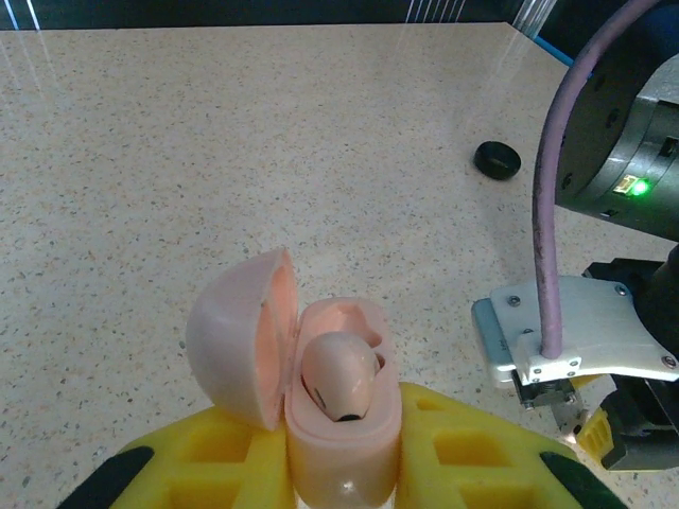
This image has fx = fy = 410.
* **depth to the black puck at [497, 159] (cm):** 43.0
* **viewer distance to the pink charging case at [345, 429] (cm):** 6.4
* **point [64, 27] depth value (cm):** 44.9
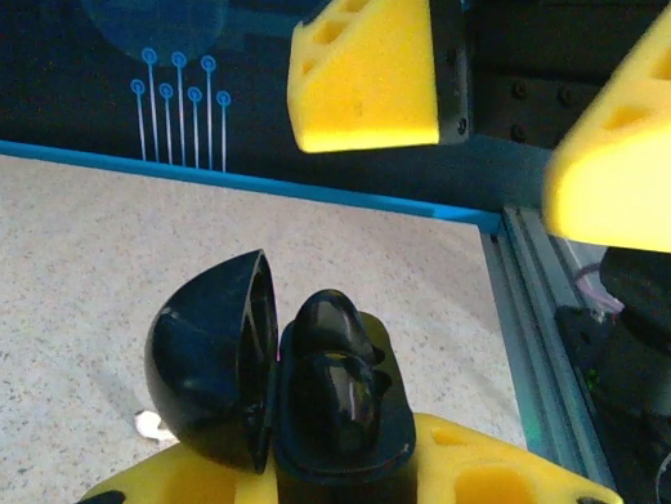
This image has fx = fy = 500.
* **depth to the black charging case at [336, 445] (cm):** 6.3
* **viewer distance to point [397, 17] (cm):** 13.7
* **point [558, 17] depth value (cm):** 14.1
